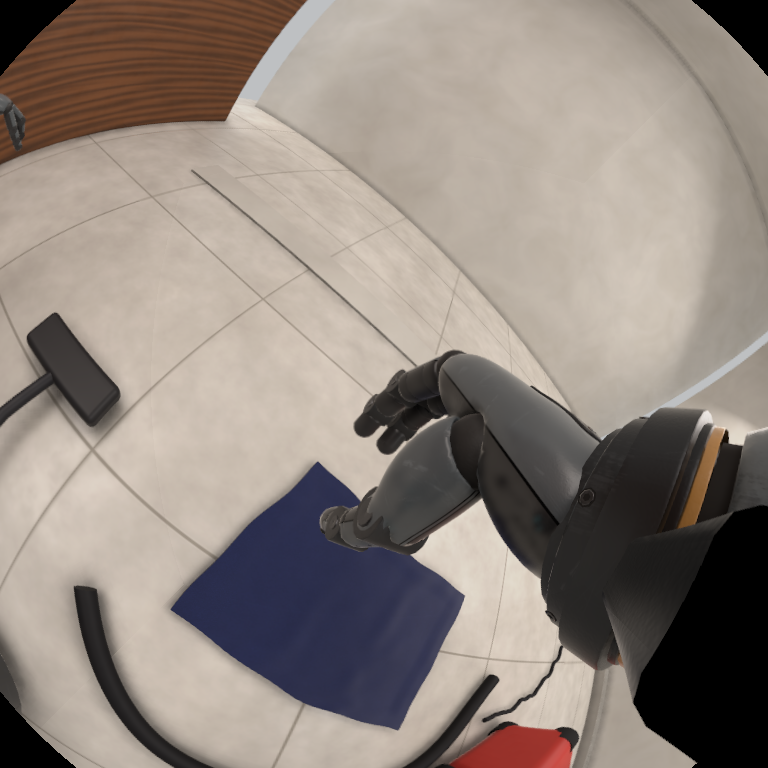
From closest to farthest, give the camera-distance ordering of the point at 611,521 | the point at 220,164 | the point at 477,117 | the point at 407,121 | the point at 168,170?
the point at 611,521, the point at 168,170, the point at 220,164, the point at 477,117, the point at 407,121

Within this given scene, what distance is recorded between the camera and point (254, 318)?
24.04 inches

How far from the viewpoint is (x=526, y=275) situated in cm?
167.6

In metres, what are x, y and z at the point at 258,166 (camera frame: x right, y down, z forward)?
(-0.529, -0.917, 0.936)

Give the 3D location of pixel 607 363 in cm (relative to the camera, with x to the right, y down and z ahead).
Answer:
(169.9, -15.6, 180.6)

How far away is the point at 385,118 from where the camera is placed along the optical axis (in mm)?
1294

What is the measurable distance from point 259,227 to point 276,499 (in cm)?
76.5

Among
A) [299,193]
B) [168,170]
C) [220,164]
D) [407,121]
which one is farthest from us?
[407,121]

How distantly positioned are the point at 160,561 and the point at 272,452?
0.279 metres

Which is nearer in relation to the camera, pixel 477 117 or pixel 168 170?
pixel 168 170

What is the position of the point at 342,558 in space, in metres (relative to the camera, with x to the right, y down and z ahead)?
(-0.076, 0.318, 0.473)

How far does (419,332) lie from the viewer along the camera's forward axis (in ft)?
3.416

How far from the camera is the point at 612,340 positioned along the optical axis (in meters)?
1.691

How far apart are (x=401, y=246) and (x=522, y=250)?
2.707 feet

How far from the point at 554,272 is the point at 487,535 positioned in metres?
1.633

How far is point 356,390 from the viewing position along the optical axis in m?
0.710

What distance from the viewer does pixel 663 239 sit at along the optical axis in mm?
1128

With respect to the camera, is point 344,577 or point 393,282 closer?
point 344,577

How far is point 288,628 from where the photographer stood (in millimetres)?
343

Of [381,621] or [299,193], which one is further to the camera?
[299,193]

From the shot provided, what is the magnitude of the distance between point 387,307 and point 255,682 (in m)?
1.046

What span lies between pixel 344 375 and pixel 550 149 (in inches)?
68.51

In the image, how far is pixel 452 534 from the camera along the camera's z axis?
0.677m
